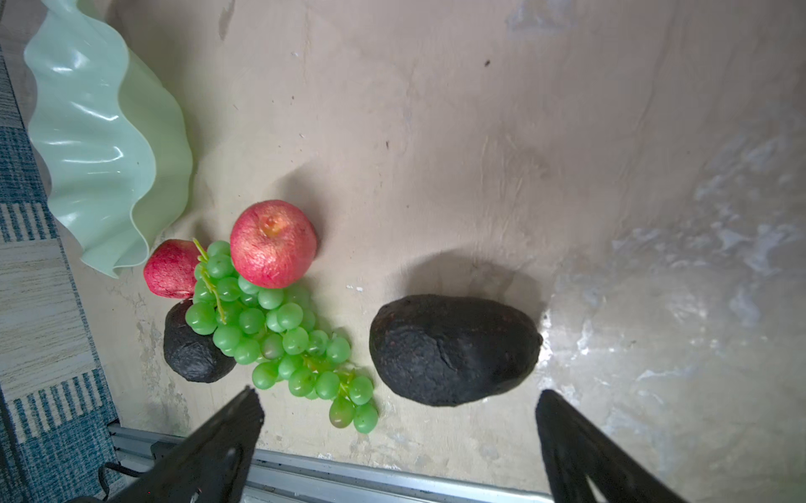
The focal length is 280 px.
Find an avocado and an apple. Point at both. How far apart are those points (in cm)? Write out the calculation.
Avocado: pixel (454, 350), depth ≈ 13.4 cm
Apple: pixel (273, 238), depth ≈ 18.2 cm
Offset across the image ≈ 11.8 cm
Depth offset = 18.2 - 13.4 = 4.8 cm
Total distance = sqrt(offset across the image^2 + depth offset^2) = sqrt(11.8^2 + 4.8^2) = 12.7 cm
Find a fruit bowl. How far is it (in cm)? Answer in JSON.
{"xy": [107, 135], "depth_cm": 32.0}
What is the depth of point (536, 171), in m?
0.149
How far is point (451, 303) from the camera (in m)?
0.151
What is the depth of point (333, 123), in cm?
20.2
